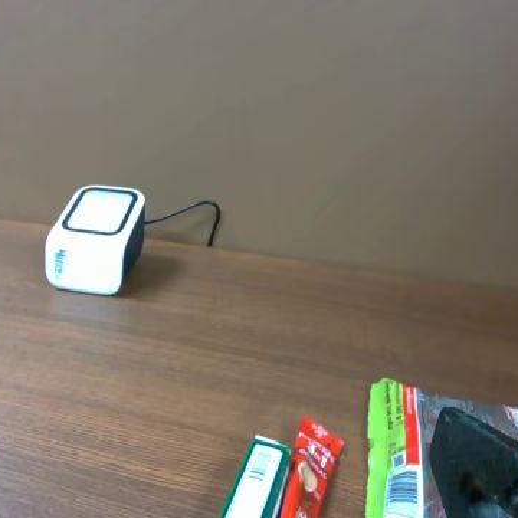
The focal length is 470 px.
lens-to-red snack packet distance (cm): 31.8
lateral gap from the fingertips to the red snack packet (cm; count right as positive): +7.5
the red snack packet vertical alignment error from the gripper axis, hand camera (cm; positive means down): +17.8
